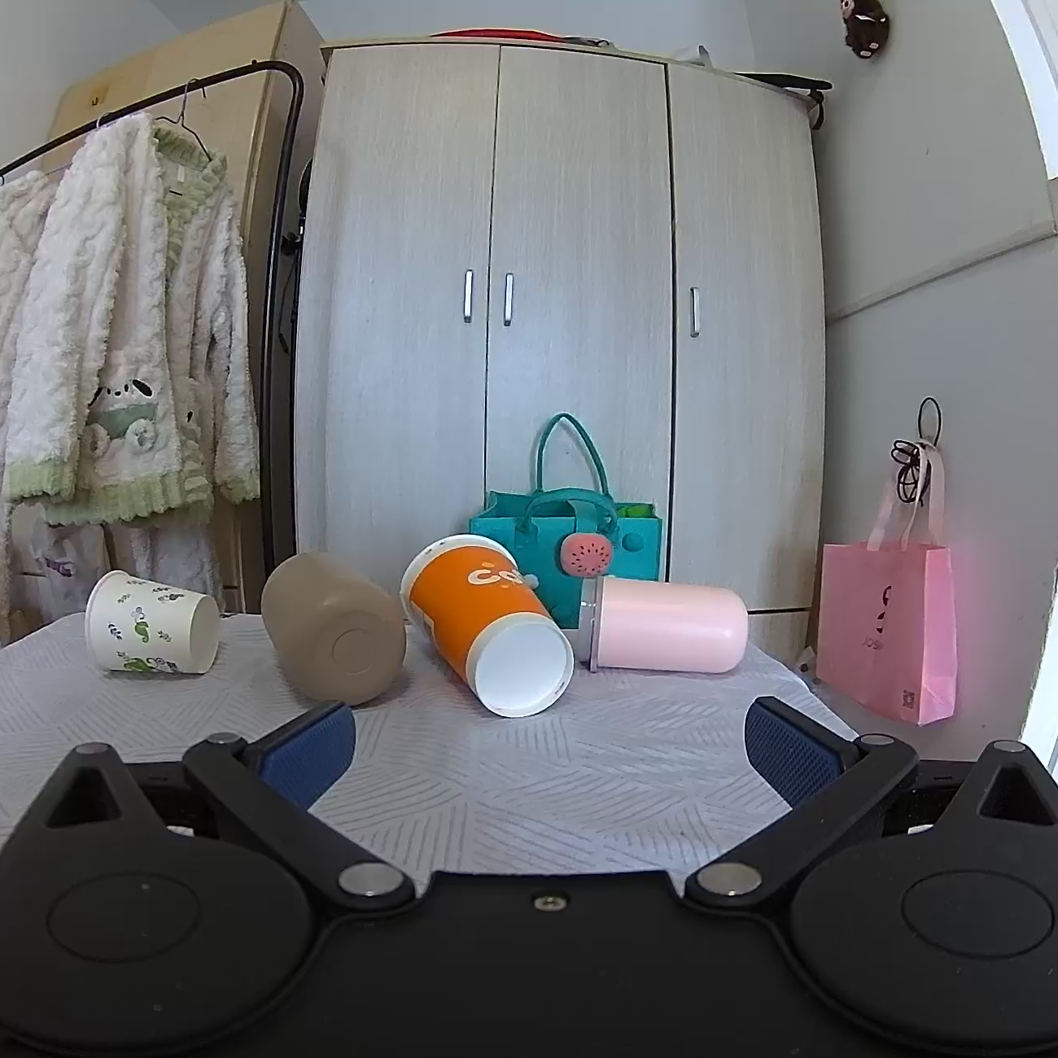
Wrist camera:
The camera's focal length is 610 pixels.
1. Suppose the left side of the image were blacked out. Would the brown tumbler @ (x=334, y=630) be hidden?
yes
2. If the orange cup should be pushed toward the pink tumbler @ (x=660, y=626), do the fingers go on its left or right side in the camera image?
left
